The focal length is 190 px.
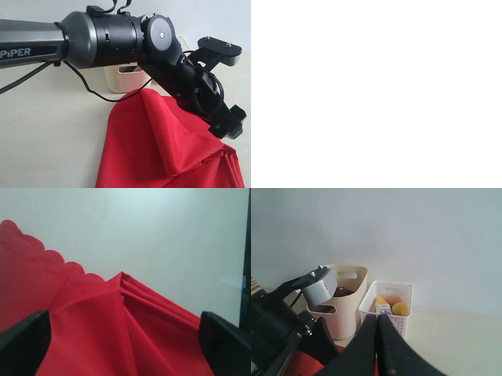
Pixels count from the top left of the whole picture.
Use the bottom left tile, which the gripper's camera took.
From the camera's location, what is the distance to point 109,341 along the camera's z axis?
22.5 cm

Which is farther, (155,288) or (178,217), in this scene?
(178,217)

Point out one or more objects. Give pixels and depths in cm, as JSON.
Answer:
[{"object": "red cloth", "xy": [118, 329], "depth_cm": 22.5}]

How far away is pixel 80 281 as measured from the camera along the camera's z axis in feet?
0.91

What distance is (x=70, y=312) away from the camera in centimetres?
24.5

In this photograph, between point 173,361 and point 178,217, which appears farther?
point 178,217

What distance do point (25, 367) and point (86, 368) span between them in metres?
0.15

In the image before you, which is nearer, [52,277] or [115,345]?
[115,345]

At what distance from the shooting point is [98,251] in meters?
0.31

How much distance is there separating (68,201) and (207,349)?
12.30 inches

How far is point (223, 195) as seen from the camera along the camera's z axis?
0.41m

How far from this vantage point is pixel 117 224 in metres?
0.33

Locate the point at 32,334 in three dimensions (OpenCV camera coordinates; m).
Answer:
(-0.044, 0.029, 0.092)

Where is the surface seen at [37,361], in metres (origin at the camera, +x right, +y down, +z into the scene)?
(-0.044, 0.044, 0.098)

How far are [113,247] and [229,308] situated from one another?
0.711 feet

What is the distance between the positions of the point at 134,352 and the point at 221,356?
0.554 ft

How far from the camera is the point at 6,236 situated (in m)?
0.28

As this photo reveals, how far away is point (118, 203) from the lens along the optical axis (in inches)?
13.70
